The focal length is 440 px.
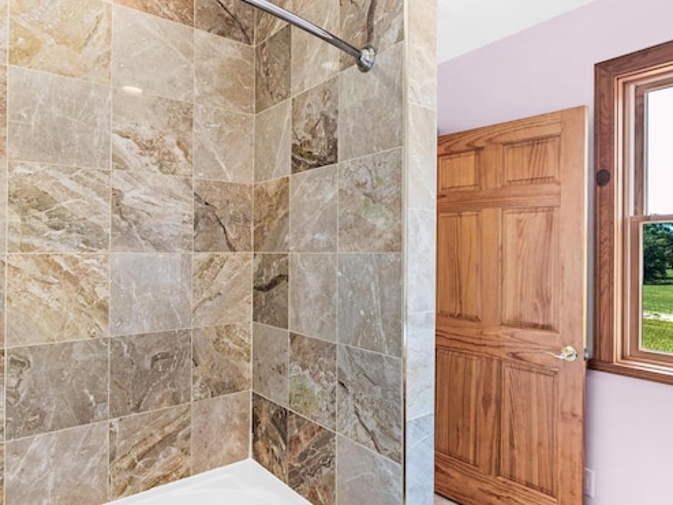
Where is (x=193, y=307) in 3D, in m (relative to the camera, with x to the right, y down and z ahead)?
(-0.56, 0.22, 1.77)

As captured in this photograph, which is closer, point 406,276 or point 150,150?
point 406,276

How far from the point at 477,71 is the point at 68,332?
2.37 metres

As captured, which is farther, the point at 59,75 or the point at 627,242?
the point at 627,242

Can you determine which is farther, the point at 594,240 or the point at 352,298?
the point at 594,240

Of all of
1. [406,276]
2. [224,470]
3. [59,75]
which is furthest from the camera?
[224,470]

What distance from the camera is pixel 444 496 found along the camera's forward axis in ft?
8.14

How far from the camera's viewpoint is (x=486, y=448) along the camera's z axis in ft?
7.44

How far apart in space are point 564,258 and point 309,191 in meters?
1.23

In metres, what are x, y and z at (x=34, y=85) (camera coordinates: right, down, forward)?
(-0.97, -0.54, 1.47)

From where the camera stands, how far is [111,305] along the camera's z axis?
1595 mm

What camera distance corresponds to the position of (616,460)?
6.37 ft

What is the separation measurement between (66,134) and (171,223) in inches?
17.3

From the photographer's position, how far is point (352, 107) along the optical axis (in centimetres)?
143

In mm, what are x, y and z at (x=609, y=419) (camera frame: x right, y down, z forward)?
(1245, 762, 1972)

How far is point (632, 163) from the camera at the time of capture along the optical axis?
200 centimetres

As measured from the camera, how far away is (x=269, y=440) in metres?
1.82

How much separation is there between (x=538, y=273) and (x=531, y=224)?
0.24 metres

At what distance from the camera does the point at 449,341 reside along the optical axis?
2.46 meters

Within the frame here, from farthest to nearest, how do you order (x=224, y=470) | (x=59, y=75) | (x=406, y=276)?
(x=224, y=470) > (x=59, y=75) > (x=406, y=276)

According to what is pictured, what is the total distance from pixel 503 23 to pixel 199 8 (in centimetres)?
150

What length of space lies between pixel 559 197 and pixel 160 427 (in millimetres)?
1956

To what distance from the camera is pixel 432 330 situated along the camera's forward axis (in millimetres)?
1304
